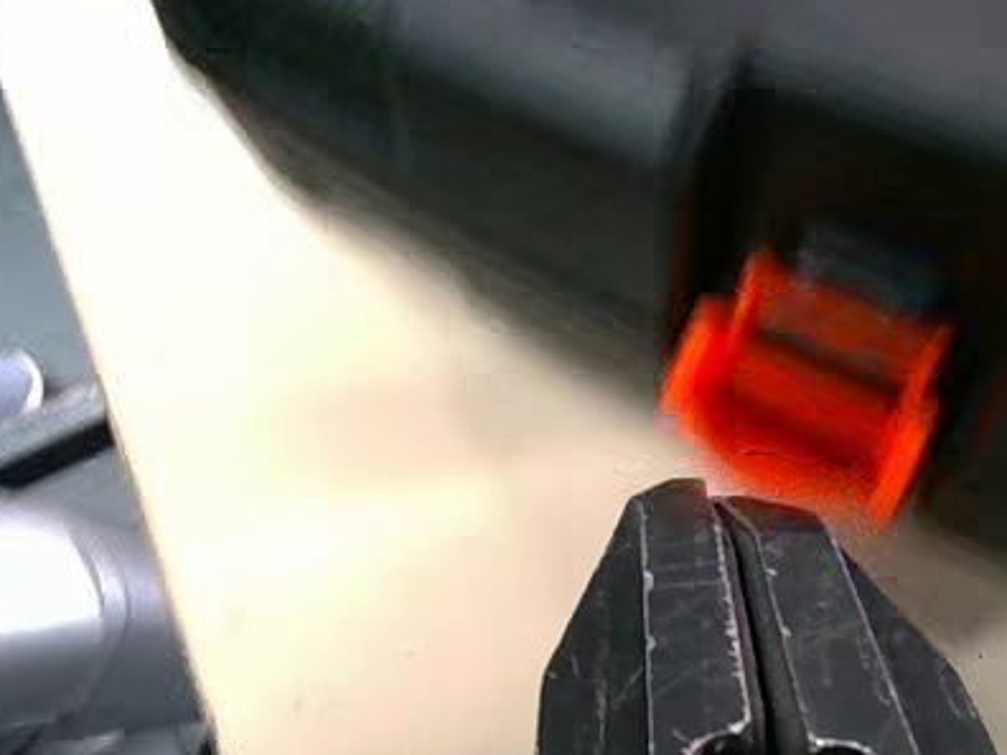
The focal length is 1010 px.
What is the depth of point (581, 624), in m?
0.073
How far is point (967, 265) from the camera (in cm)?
9.7
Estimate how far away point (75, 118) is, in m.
0.186
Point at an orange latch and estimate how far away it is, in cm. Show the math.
Location: (802, 382)
Endpoints: (683, 340), (929, 438)
Apparent size = √((929 − 683)² + (438 − 340)²) = 265 px
Real size ≈ 2.8 cm
Distance from the camera = focal length × real size / apparent size = 1010 × 2.8 / 265 = 10.7 cm
